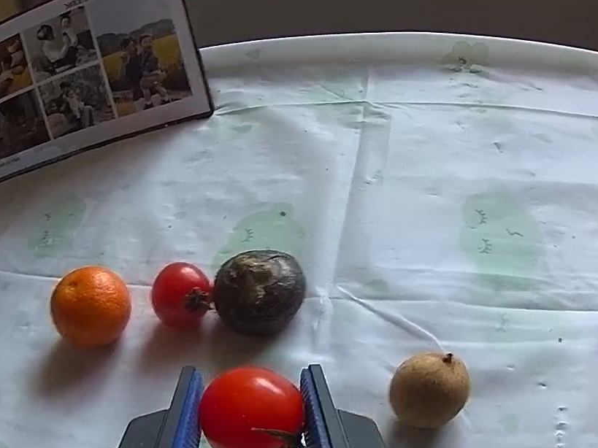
**Question:** Answer false or true: the orange at (90, 305) is to the right of the dark wrinkled fruit at (259, 294).
**Answer:** false

**Question:** If the image were rotated 180 degrees, which side of the red tomato at (251, 414) would the pale brown round fruit at (428, 391) be on, left or right?
**Answer:** left

**Question:** Should a gripper that must stay clear of the dark wrinkled fruit at (259, 294) avoid moving left from the pale brown round fruit at (428, 391), as seen by the camera?
**Answer:** yes

**Question:** Sweeping upward from the bottom border of the picture, would the dark wrinkled fruit at (259, 294) be reached before the pale brown round fruit at (428, 391)?
**Answer:** no

**Question:** If the smaller tomato at (180, 294) were nudged slightly to the left from the camera's view, would the smaller tomato at (180, 294) and the orange at (90, 305) end up further apart or closer together?
**Answer:** closer together

